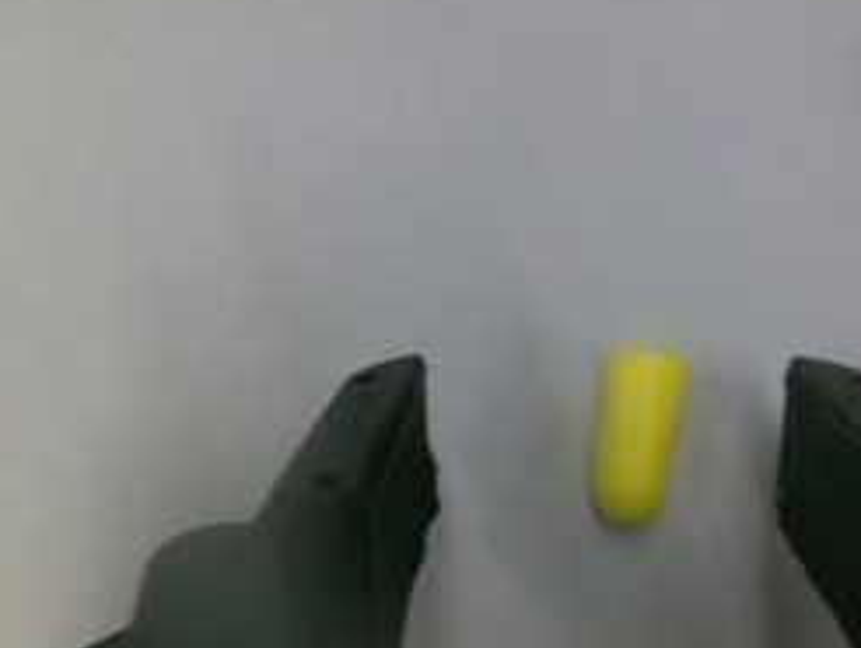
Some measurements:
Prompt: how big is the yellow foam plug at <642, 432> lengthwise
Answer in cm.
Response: Around 2.5 cm long.

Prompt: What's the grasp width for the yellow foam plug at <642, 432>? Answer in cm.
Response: I'd say 1.2 cm.

